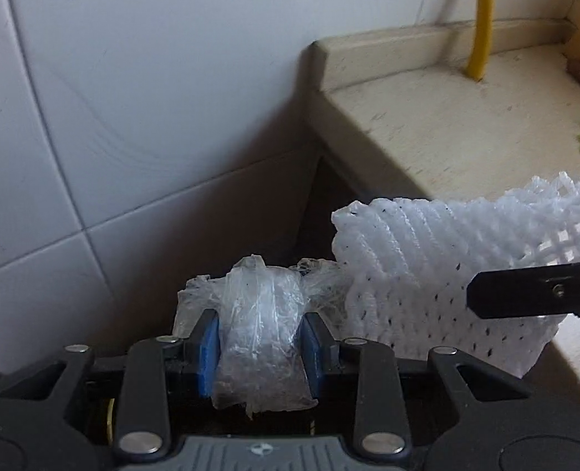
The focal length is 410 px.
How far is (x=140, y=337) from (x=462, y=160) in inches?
15.73

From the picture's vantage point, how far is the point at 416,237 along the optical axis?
0.139 metres

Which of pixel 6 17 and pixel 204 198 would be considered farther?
pixel 204 198

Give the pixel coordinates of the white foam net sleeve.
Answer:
(441, 267)

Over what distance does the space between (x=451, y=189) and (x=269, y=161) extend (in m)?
0.167

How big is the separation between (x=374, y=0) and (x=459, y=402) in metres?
0.313

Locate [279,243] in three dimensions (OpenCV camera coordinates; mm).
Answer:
(-13, 9, 488)

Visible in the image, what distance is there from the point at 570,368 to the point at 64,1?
1.173 feet

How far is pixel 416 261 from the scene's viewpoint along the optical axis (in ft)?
0.450

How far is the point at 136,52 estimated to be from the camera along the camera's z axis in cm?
21.7

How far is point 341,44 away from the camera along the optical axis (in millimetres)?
294

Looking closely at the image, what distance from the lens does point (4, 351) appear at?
13.09 inches

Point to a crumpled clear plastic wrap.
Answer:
[261,339]

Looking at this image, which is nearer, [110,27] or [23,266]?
[110,27]

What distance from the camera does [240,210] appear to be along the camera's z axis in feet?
1.304

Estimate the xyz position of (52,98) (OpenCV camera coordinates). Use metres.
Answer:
(-0.138, -0.080, 0.205)

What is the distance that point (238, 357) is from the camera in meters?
0.123

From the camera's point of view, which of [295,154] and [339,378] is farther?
[295,154]

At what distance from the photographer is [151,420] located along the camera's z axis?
65 millimetres
